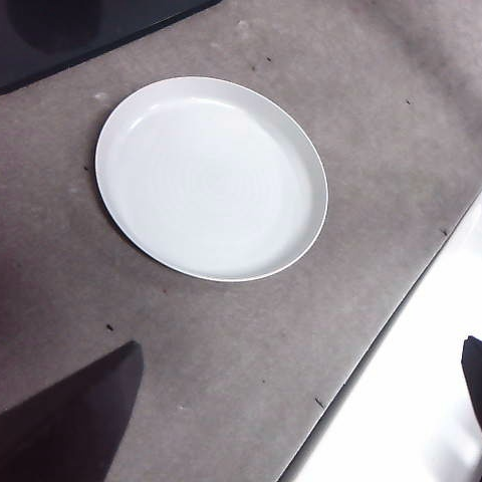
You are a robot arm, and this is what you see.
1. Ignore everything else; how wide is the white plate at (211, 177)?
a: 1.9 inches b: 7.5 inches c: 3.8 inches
b: 7.5 inches
